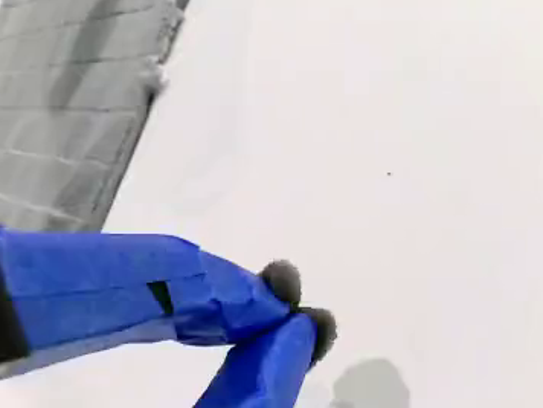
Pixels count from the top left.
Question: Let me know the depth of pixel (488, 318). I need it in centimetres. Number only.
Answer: 13.3

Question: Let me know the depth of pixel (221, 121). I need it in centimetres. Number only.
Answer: 23.3

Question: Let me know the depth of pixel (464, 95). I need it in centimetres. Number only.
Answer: 16.1

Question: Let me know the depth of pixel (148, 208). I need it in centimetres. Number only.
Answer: 24.3

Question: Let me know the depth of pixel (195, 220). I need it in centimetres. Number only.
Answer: 22.0

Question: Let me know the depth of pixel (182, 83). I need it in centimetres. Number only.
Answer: 26.1

